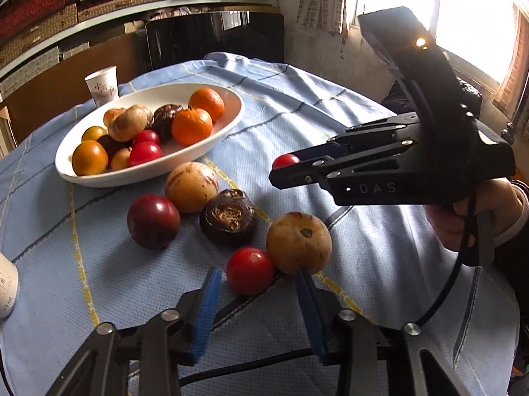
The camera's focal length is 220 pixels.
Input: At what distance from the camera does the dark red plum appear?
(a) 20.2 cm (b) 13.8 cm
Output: b
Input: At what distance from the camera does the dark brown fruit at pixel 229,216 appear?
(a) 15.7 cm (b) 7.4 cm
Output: a
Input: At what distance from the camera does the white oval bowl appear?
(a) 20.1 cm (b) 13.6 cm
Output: a
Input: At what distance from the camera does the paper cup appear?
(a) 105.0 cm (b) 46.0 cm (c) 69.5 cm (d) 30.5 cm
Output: d
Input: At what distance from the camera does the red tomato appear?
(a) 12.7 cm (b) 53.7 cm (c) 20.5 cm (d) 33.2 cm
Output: a
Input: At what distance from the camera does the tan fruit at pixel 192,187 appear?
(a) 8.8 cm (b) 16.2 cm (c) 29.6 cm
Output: b
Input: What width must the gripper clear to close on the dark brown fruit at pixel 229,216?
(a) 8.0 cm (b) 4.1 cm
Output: b
